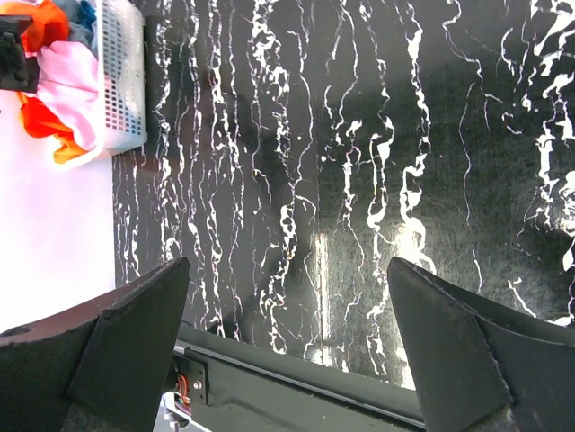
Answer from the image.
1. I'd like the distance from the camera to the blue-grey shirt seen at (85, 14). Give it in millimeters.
Approx. 674 mm.
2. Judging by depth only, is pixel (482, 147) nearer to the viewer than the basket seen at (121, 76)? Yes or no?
Yes.
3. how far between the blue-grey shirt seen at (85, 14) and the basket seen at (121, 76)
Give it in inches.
Approx. 5.9 in.
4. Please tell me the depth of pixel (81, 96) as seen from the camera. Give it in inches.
Approx. 24.3 in.
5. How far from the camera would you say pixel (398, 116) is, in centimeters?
Approx. 37.1 cm.
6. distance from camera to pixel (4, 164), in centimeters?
Approx. 69.7 cm.
